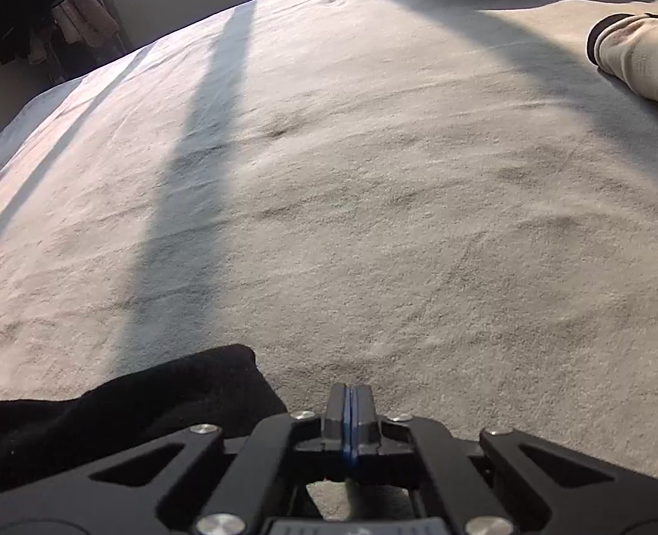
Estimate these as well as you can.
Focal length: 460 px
Between the surface at (619, 245) and the sunlit bed at (412, 222), the nearer to the camera turns out to be the surface at (619, 245).
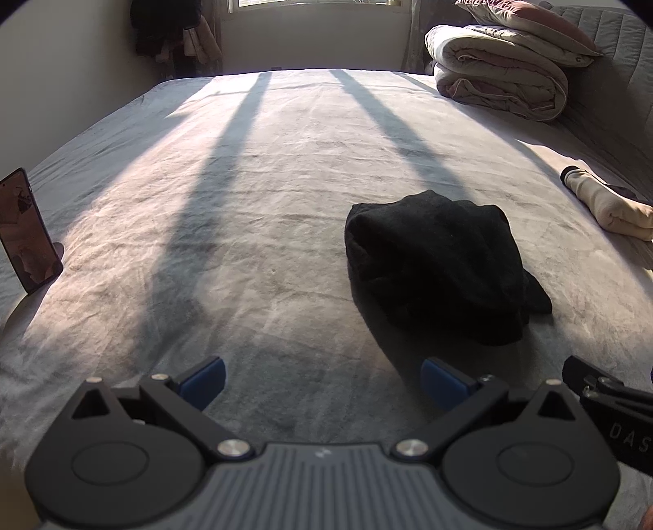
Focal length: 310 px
Between the grey bed at (245, 196) and the crumpled black garment at (437, 265), the nearer to the camera turns out to be the crumpled black garment.
